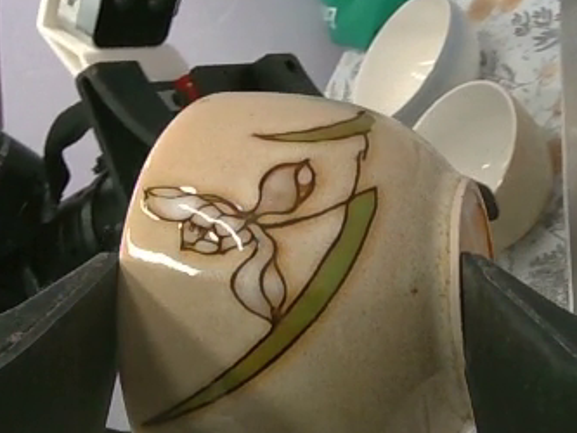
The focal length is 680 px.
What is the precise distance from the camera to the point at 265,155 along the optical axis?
5.87 inches

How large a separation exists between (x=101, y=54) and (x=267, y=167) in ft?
0.468

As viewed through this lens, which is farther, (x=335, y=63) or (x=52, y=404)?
(x=335, y=63)

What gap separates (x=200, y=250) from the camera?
0.456 feet

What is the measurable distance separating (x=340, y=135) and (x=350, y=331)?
0.146 feet

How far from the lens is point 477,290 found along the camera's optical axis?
0.130 m

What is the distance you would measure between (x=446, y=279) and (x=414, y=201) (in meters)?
0.018

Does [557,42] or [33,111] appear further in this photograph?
[33,111]

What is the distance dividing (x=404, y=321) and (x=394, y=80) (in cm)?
46.8

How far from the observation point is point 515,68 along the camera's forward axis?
1.660 ft

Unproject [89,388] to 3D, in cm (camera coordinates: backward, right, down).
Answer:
(-12.2, -3.5, 3.0)

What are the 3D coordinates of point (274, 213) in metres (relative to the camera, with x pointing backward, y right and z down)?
(-0.142, -0.003, -0.001)

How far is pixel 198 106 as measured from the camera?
0.523 ft

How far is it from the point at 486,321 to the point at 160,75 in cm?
18.4

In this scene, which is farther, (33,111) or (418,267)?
(33,111)

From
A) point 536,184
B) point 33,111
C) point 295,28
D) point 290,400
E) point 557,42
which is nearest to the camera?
point 290,400

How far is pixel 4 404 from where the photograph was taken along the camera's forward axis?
88 mm

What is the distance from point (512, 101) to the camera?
38.9 centimetres

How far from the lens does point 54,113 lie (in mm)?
773

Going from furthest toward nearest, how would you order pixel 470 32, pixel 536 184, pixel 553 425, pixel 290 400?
pixel 470 32 > pixel 536 184 > pixel 290 400 > pixel 553 425

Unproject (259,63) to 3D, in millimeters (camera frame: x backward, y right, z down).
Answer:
(-295, -13, -67)

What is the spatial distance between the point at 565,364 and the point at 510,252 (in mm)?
366

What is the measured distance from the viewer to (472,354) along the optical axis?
0.137m
